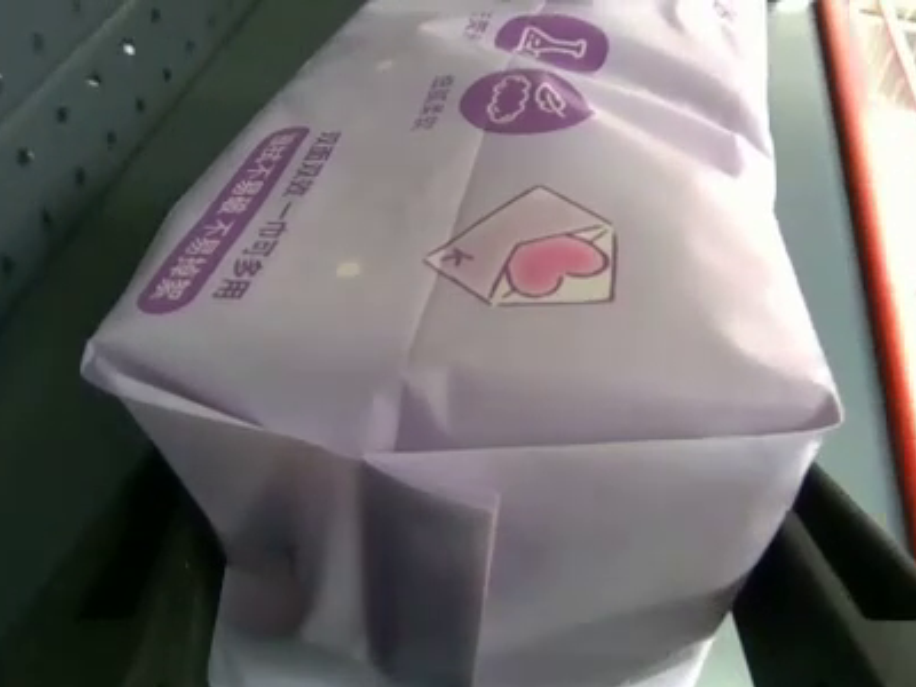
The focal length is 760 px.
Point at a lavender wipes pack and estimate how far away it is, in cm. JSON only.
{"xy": [452, 353], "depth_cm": 8.0}
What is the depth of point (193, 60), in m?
0.33
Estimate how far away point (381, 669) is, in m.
0.10
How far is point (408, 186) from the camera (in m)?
0.10
